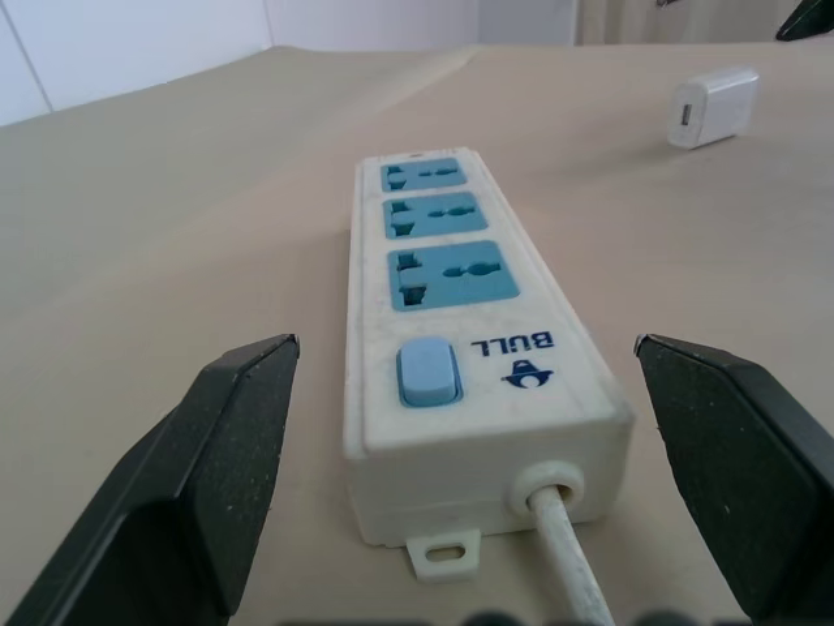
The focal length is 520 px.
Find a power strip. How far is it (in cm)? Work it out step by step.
Pixel: (463, 339)
Edges: (346, 373), (597, 351)
Size in pixels = sqrt((597 - 346)^2 + (373 - 351)^2) = 252 px
True size ≈ 4.9 cm
Depth = focal length * true size / size in pixels = 520 * 4.9 / 252 = 10.1 cm
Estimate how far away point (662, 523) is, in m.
0.099
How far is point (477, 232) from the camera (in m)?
0.151
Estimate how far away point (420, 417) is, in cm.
8.9
